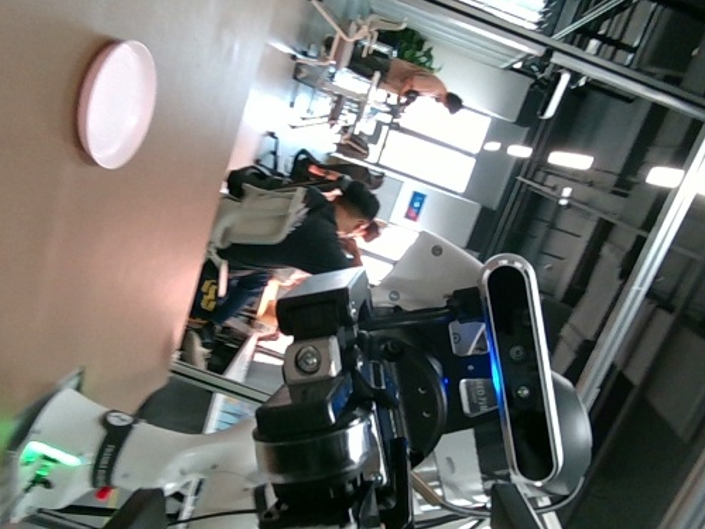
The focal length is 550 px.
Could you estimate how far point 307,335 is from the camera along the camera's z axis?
0.314 metres

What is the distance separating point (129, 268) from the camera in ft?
3.446

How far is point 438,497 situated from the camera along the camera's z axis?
0.370 metres

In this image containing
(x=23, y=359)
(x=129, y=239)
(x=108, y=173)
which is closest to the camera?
(x=23, y=359)

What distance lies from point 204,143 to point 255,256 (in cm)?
114.6

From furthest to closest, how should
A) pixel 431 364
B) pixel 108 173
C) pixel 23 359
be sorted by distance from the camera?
pixel 108 173 > pixel 23 359 > pixel 431 364

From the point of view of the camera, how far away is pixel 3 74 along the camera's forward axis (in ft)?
1.879

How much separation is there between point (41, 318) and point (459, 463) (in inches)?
26.98

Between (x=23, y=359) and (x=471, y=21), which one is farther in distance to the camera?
(x=471, y=21)

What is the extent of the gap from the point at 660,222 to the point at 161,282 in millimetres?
1184

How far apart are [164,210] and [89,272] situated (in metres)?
0.267

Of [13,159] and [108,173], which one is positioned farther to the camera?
[108,173]

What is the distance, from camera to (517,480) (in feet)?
1.098

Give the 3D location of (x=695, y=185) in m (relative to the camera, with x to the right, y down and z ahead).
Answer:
(0.801, -0.183, 1.256)

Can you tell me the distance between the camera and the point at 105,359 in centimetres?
108.5

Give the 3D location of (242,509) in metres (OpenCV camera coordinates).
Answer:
(-0.169, 0.377, 0.826)

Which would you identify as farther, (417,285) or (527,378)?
(417,285)

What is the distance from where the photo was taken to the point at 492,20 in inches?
49.03

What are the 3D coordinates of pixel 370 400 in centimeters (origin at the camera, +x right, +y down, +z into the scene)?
(1.0, 7.8, 30.8)

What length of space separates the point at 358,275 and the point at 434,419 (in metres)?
0.105

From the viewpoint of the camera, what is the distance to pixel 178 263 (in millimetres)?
1327

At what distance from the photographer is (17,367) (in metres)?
0.781

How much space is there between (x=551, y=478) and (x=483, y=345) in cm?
9.0
